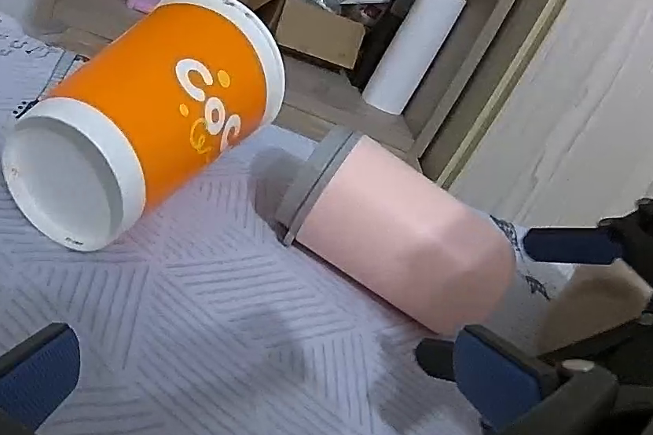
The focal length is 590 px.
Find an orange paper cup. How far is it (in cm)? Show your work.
Pixel: (189, 82)
Edges: (96, 56), (188, 178)
Span in pixels = √((188 - 96)² + (178 - 56)²) = 153 px
Real span ≈ 6.4 cm
Distance from the camera = focal length · real span / span in pixels = 590 · 6.4 / 153 = 24.7 cm
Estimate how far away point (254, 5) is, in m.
0.749
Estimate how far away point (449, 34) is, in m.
0.701
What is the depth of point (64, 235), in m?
0.229
